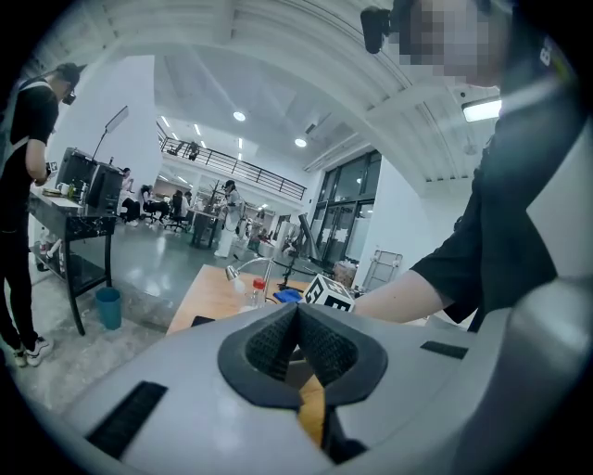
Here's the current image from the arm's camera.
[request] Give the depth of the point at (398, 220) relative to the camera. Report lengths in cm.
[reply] Approximately 259.3 cm
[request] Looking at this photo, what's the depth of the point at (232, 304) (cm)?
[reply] Approximately 55.3 cm
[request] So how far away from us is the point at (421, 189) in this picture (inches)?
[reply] Approximately 81.0 in
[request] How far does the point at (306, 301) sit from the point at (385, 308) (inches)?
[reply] Approximately 6.1 in
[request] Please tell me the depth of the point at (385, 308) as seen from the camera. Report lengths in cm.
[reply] Approximately 22.0 cm
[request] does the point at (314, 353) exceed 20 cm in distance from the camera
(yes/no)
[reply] No
